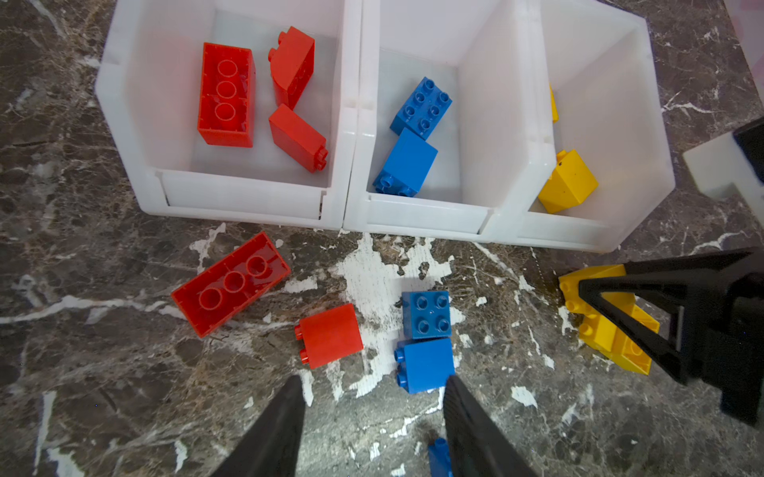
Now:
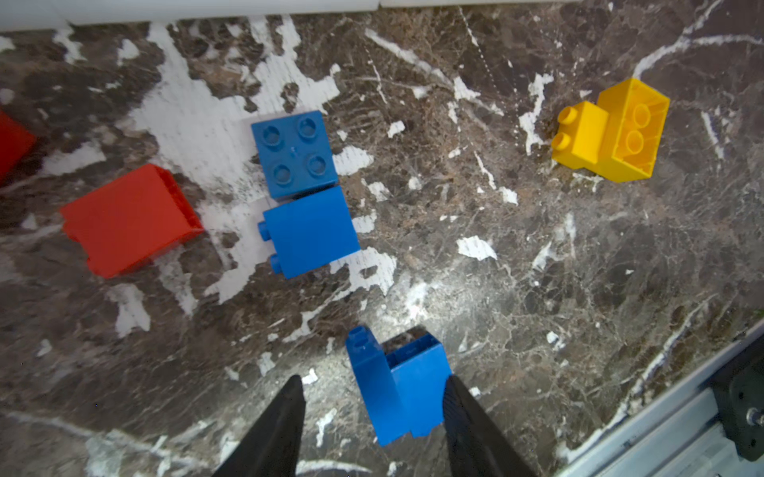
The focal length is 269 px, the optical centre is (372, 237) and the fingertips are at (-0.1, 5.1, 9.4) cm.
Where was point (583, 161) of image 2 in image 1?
[601, 347]
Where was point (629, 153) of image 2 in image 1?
[632, 353]
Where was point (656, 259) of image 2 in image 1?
[654, 437]
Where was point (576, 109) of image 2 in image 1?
[596, 312]
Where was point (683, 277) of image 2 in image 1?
[677, 457]
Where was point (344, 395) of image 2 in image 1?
out of view
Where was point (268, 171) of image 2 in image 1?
[413, 320]
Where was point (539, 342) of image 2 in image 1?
out of view
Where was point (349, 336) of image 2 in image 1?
[435, 445]
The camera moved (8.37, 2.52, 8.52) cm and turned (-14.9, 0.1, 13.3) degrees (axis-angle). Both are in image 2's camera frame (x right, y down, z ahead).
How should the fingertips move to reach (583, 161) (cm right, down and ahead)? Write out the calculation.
Match in image 1: (601, 347)
Lens distortion: small, but non-square pixels can throw off triangulation
Depth ≈ 16.5 cm
Right of the camera ≈ 13.0 cm
Down from the camera ≈ -4.4 cm
From the fingertips = (right, down, depth) − fingertips = (13.0, -4.4, 16.5) − (-0.1, 5.1, 9.4) = (13.1, -9.5, 7.1) cm
Is that point where the fingertips would close? no
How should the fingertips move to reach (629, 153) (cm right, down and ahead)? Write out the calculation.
Match in image 1: (632, 353)
Lens distortion: small, but non-square pixels can throw off triangulation
Depth ≈ 16.1 cm
Right of the camera ≈ 15.4 cm
Down from the camera ≈ -4.7 cm
From the fingertips = (right, down, depth) − fingertips = (15.4, -4.7, 16.1) − (-0.1, 5.1, 9.4) = (15.5, -9.8, 6.7) cm
Is that point where the fingertips would close? no
